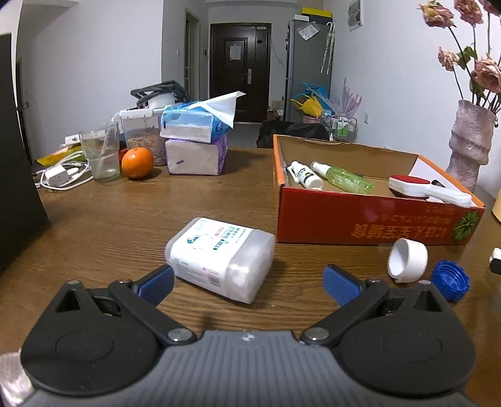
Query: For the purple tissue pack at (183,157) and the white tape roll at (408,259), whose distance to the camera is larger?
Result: The purple tissue pack.
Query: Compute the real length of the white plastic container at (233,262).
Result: 90mm.
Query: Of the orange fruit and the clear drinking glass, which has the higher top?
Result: The clear drinking glass.
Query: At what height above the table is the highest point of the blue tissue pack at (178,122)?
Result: 122mm.
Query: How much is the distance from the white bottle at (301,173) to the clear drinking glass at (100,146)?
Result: 376mm.
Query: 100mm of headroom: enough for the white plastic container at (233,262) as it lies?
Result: Yes.
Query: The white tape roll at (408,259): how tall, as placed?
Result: 45mm.
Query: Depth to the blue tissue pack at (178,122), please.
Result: 376mm.
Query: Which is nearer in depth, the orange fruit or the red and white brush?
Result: The red and white brush.
